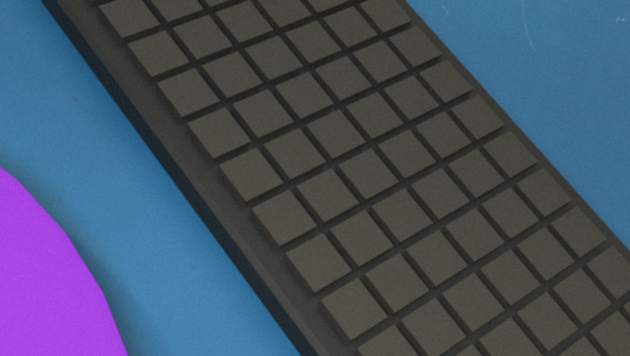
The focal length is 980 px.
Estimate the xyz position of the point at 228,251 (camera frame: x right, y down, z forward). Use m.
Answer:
(-0.029, 0.024, 0.323)

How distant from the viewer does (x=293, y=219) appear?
1.057 ft

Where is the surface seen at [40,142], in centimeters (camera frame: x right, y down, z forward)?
(-9.2, -1.2, 33.1)

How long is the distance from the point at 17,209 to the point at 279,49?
117 mm

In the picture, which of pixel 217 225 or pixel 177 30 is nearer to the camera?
pixel 217 225

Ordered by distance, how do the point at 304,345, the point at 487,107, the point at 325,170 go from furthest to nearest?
1. the point at 487,107
2. the point at 325,170
3. the point at 304,345

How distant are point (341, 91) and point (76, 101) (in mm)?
94

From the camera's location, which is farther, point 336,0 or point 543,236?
point 336,0

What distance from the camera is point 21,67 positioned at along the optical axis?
0.34 metres

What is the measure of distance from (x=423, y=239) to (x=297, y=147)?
0.05m

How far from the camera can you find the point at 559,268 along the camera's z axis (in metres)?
0.34

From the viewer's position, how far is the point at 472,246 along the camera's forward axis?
13.27 inches

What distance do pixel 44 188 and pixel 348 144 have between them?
0.344 feet

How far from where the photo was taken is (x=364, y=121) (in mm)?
355

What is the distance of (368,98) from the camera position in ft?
1.19

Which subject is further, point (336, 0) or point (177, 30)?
point (336, 0)

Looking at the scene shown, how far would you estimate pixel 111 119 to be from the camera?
1.129 feet

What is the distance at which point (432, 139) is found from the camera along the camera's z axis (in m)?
0.36

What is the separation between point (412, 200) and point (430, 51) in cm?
7.3

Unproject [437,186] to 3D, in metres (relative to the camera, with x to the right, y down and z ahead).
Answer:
(0.044, 0.003, 0.348)

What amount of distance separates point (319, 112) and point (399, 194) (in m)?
0.04

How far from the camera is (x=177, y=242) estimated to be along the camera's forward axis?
0.33 metres

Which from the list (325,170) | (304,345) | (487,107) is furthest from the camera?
(487,107)
